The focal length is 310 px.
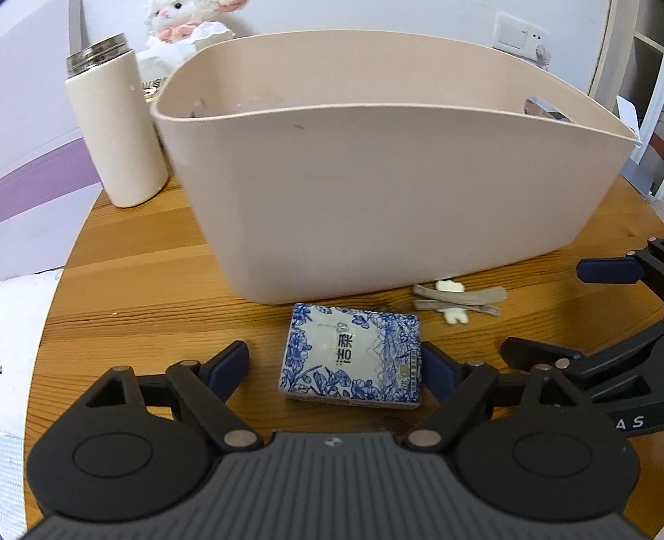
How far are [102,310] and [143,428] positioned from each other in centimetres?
16.4

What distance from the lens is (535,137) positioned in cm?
9.8

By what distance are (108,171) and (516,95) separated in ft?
1.27

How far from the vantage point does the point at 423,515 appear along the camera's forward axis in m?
0.04

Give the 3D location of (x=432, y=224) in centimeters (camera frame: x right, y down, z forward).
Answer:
(4.4, -2.0, 13.2)

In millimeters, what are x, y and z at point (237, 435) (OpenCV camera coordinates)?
(-21, 37, 61)

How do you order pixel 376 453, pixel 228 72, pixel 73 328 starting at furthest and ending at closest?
pixel 228 72 > pixel 73 328 > pixel 376 453

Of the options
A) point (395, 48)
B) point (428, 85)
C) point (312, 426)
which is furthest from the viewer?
point (428, 85)

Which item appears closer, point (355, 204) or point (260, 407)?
point (355, 204)

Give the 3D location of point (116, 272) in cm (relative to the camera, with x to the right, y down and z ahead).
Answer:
(-15.9, 0.2, 19.3)

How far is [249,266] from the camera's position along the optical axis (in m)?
0.14

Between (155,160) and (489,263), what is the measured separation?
278mm

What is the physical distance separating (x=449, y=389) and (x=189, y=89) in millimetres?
209

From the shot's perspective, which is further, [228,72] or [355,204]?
[228,72]

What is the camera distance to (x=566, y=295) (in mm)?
182

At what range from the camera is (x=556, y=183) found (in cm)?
12.5

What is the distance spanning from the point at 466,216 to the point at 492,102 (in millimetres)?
231

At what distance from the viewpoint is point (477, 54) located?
238mm

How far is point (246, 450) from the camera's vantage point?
0.187 ft

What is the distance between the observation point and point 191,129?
0.265ft

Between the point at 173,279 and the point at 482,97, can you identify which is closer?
the point at 173,279

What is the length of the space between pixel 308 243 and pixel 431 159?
0.06 meters

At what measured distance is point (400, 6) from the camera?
402 millimetres
